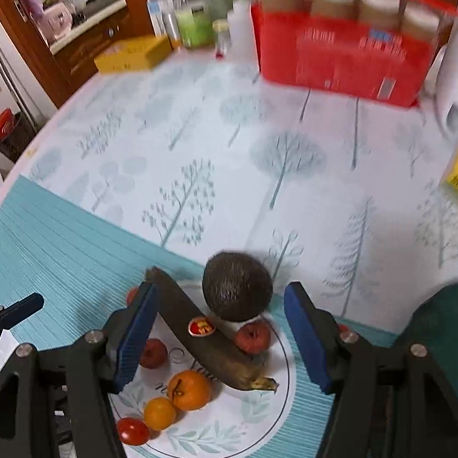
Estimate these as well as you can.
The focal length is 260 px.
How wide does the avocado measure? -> The span of the avocado from edge to edge is 5.9 centimeters.
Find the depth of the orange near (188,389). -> The photo places the orange near (188,389) at a depth of 18.0 centimeters.
